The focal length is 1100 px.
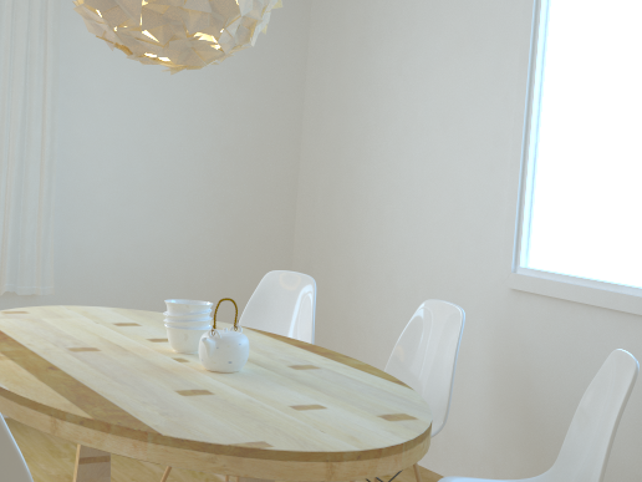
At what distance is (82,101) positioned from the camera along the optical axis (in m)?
5.52

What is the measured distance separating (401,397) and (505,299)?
167 cm

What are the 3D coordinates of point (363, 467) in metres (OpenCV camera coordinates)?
(0.10, 0.50, 2.44)

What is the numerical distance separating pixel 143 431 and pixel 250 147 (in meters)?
3.64

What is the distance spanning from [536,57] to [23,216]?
256 centimetres

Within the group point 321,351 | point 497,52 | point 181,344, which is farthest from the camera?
point 497,52

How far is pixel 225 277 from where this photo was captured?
6.00 metres

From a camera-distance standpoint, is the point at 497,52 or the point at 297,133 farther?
the point at 297,133

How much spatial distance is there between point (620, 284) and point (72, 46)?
9.73 feet

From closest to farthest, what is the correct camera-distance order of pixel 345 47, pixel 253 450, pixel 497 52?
1. pixel 253 450
2. pixel 497 52
3. pixel 345 47

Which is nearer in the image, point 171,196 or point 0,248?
point 0,248

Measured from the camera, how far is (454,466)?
4.85 metres

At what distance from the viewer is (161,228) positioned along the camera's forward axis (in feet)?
19.0

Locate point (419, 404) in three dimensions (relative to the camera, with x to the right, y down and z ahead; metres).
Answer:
(0.27, 0.44, 2.95)

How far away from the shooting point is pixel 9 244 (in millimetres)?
5284

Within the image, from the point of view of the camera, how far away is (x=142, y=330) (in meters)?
3.85

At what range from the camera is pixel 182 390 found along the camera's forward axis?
2.92 meters

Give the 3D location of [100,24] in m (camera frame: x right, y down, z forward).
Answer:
(-0.63, -0.62, 3.17)

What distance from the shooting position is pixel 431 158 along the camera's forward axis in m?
5.07

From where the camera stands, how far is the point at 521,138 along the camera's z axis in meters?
4.44

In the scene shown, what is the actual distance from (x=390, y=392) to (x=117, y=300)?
115 inches

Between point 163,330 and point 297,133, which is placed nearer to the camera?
point 163,330

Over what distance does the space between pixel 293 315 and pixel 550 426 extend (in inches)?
44.0
